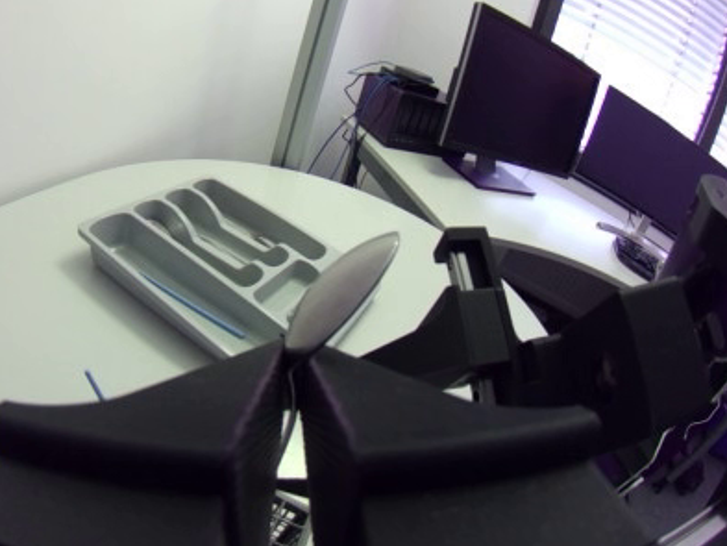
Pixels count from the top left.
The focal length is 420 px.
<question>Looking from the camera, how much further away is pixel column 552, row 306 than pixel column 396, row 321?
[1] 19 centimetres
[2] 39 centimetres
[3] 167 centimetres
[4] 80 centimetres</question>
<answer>[3]</answer>
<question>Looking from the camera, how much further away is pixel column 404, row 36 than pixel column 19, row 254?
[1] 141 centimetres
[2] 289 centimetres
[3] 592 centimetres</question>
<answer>[1]</answer>
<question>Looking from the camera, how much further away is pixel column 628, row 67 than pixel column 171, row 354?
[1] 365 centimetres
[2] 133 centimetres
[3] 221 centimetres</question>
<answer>[2]</answer>
